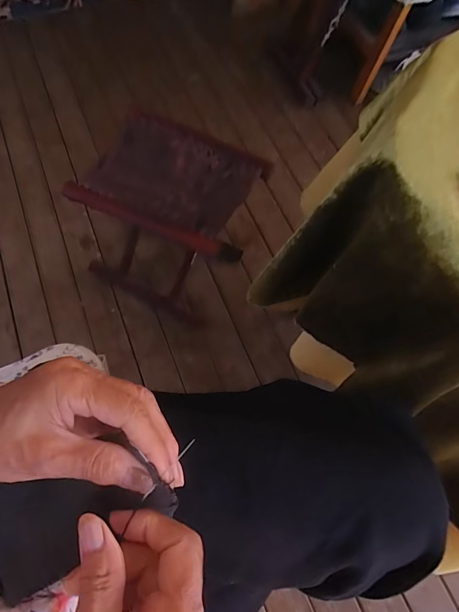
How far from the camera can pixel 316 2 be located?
4.225ft

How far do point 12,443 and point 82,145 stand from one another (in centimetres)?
108.7

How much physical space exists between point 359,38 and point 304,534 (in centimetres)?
133.5

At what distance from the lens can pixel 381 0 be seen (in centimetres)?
116.5

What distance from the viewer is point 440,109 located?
0.450 m

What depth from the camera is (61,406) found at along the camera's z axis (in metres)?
0.185

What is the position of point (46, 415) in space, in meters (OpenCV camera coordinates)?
(-0.096, 0.057, 0.183)

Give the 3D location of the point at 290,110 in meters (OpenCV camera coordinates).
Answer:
(0.154, -0.576, 1.308)

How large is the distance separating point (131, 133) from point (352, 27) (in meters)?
0.808

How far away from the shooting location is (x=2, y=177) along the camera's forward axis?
0.964 metres

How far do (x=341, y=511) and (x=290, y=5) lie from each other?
1541 millimetres

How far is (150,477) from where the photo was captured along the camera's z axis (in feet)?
0.623

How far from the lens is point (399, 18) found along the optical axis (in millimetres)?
1173

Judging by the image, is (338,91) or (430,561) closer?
(430,561)

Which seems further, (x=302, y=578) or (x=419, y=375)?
(x=419, y=375)

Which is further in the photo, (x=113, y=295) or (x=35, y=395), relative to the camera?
(x=113, y=295)

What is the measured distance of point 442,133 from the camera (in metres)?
0.436

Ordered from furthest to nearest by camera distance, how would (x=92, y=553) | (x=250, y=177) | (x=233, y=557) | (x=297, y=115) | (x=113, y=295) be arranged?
(x=297, y=115), (x=113, y=295), (x=250, y=177), (x=233, y=557), (x=92, y=553)

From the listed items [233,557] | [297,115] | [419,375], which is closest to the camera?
[233,557]

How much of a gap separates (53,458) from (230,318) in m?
0.749

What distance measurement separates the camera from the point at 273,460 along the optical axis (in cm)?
30.5

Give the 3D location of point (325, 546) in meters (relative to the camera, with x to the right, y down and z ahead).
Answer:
(0.063, 0.173, 0.283)
